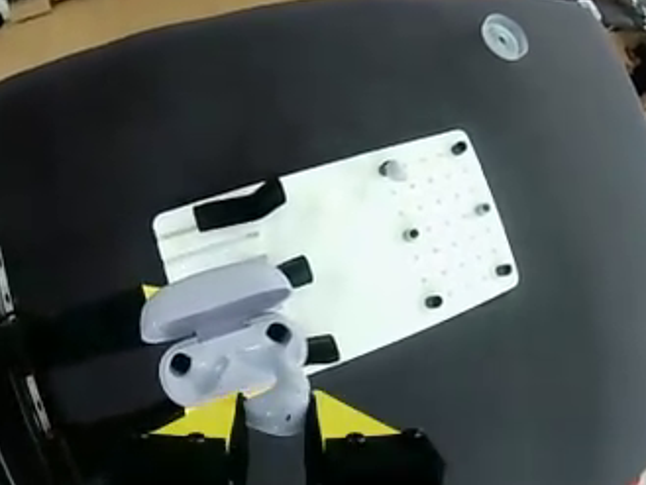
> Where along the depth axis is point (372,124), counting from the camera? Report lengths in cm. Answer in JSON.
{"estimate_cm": 37.0}
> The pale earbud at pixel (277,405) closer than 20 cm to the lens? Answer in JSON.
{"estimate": true}
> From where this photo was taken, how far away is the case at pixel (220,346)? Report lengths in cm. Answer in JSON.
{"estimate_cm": 12.6}
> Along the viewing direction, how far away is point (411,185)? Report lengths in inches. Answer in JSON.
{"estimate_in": 14.1}
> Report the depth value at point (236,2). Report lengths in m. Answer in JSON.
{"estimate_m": 1.173}
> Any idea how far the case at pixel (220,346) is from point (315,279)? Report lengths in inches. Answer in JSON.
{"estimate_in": 8.1}
